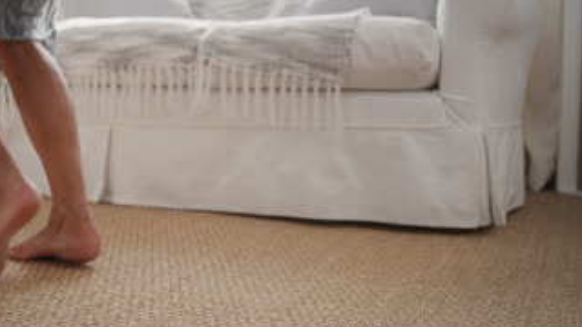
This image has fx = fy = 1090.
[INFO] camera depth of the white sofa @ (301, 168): 2.7m.
